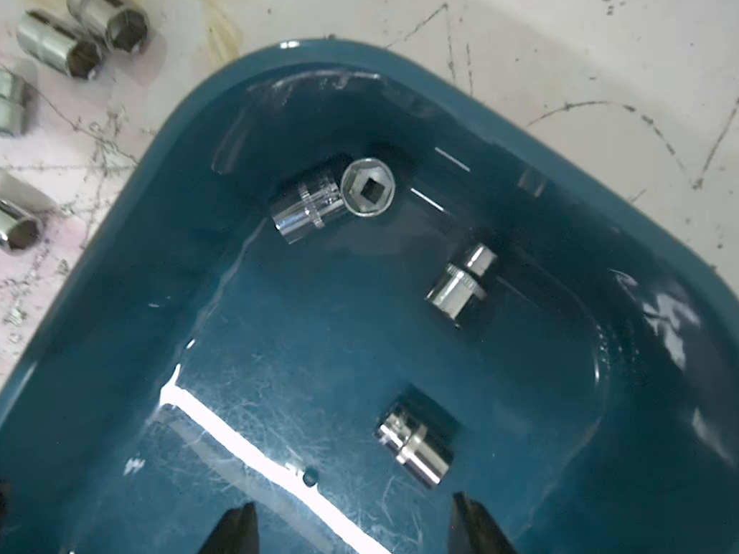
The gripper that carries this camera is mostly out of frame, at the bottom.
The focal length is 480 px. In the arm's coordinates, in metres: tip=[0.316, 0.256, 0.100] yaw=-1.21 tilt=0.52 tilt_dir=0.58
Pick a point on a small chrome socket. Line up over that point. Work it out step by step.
Small chrome socket: pixel (103, 8)
Going straight down, the gripper lands at: (377, 414)
Gap right in the picture ~ -0.101 m
Gap up in the picture ~ 0.138 m
Picture right, in the arm's axes = (cos(yaw), sin(yaw)) = (cos(-1.21), sin(-1.21)) = (0.353, -0.936)
Picture up, in the arm's axes = (-sin(yaw), cos(yaw)) = (0.936, 0.353)
Move = gap right * picture right + gap up * picture up = -0.101 * (0.353, -0.936) + 0.138 * (0.936, 0.353) = (0.094, 0.143) m
Target = tip + move = (0.316, 0.256) + (0.094, 0.143) = (0.410, 0.399) m
Distance to move = sqrt(0.094**2 + 0.143**2) = 0.171 m
Already lined up (within 0.02 m)? 0.171 >= 0.02, so no
